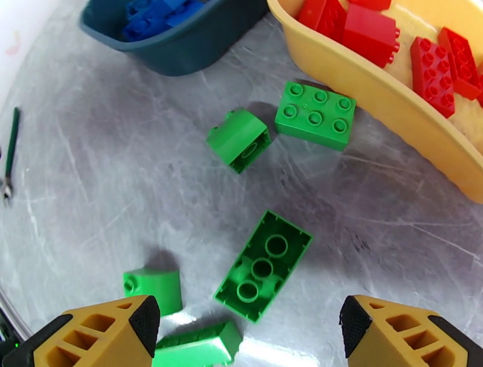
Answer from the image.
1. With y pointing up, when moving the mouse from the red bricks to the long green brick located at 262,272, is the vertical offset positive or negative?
negative
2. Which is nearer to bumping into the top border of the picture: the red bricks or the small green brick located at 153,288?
the red bricks
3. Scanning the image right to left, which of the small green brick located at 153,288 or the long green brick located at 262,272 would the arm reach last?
the small green brick
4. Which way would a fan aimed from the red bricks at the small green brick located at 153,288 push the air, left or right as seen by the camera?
left
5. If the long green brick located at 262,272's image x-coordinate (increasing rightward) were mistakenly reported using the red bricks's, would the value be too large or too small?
too large
